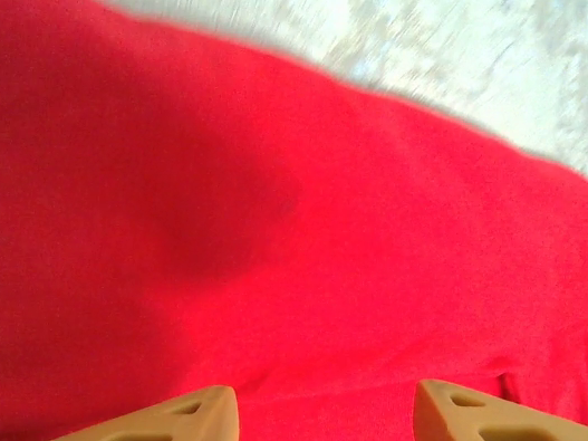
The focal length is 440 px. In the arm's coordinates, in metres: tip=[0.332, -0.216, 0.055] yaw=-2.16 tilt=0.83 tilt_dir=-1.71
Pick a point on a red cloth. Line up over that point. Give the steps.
Red cloth: pixel (200, 212)
Going straight down, the gripper lands at: (228, 354)
Gap right in the image ≈ -0.009 m
Gap up in the image ≈ 0.039 m
Image right, in the arm's axes = (cos(yaw), sin(yaw)) = (cos(-2.16), sin(-2.16)) = (-0.556, -0.831)
Image up, in the arm's axes = (-sin(yaw), cos(yaw)) = (0.831, -0.556)
Move = gap right * image right + gap up * image up = -0.009 * (-0.556, -0.831) + 0.039 * (0.831, -0.556) = (0.037, -0.014) m
Goal = tip + move = (0.332, -0.216) + (0.037, -0.014) = (0.369, -0.230) m
Length of the move = sqrt(0.037^2 + (-0.014)^2) = 0.040 m
Lined up to begin with (within 0.02 m)? 0.040 >= 0.02, so no
